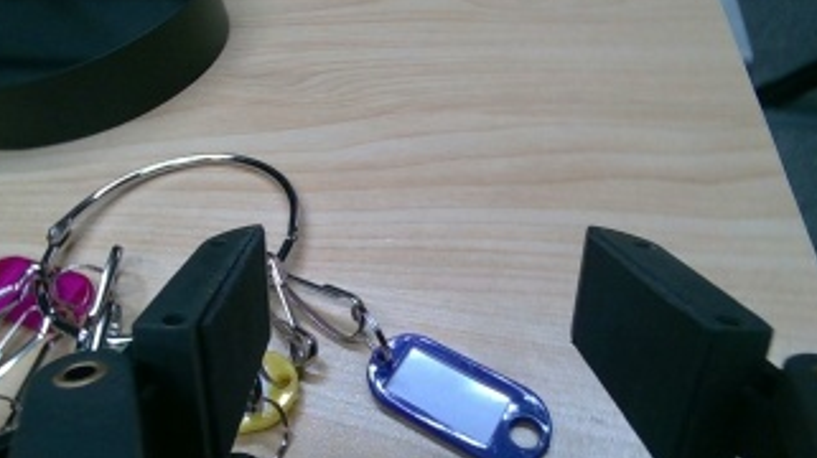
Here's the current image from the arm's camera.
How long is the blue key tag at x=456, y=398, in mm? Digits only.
47

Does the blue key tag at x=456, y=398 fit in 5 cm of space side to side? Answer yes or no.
yes

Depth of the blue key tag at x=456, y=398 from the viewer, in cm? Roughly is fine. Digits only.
14

